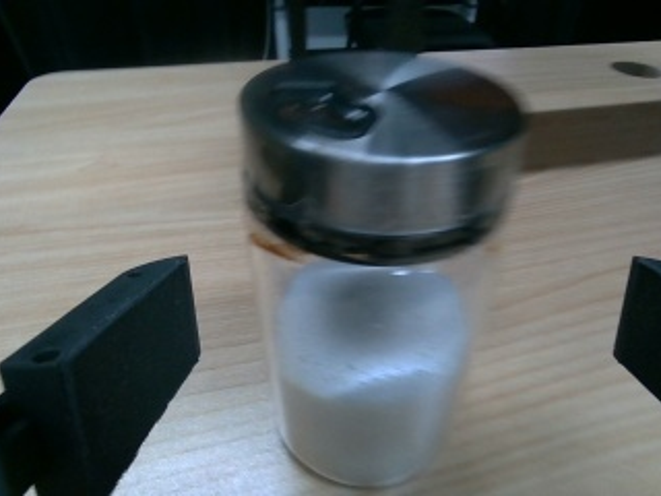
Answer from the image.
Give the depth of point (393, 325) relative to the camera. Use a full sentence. The z-distance from the camera to point (393, 325) is 11.3 cm.
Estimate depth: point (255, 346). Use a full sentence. Relative to the camera, point (255, 346) sits at a depth of 19.5 cm.
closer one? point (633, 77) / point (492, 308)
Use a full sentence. Between point (633, 77) and point (492, 308), the one that comes first in depth is point (492, 308).
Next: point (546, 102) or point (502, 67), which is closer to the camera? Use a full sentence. For point (546, 102) versus point (502, 67), closer to the camera is point (546, 102).
